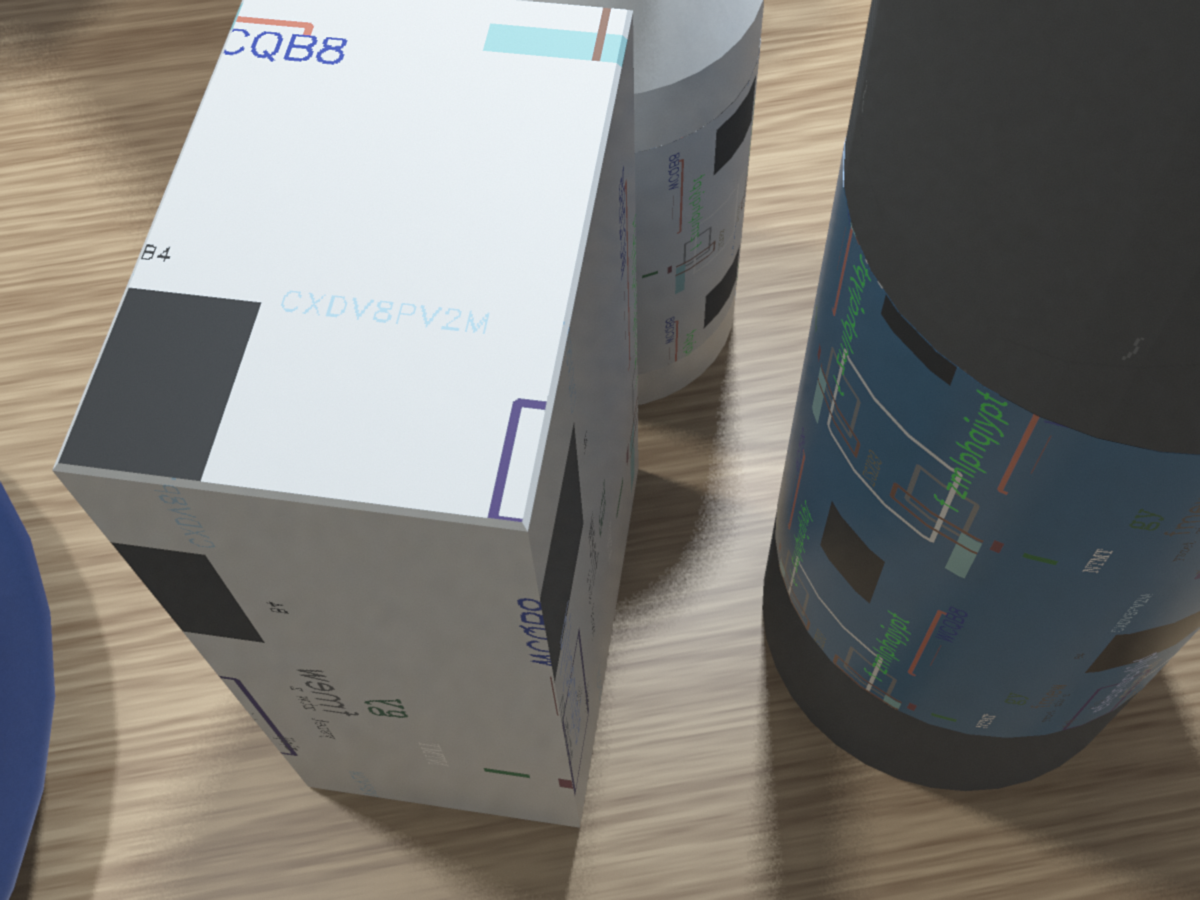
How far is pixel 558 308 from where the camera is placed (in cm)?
18.4

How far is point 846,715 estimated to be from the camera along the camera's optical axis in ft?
0.95

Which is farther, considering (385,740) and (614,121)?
(385,740)

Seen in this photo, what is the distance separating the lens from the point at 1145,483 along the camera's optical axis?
17.4cm

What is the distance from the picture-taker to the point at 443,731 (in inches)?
9.86

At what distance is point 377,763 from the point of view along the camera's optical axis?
0.913ft

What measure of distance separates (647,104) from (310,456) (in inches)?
4.67

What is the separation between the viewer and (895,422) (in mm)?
196

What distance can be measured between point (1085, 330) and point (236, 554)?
11.7 cm

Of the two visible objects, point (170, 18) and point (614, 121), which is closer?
point (614, 121)

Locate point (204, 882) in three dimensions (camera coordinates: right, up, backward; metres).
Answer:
(-0.088, -0.096, -0.297)

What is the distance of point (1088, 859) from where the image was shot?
0.29 m

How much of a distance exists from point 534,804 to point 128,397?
0.478ft

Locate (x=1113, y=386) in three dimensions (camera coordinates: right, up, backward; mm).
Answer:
(61, 8, -159)

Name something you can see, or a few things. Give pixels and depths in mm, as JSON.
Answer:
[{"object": "box", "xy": [390, 391], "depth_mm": 178}]

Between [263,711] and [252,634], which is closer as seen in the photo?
[252,634]

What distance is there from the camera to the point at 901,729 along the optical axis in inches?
10.95

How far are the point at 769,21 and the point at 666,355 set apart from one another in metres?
0.14
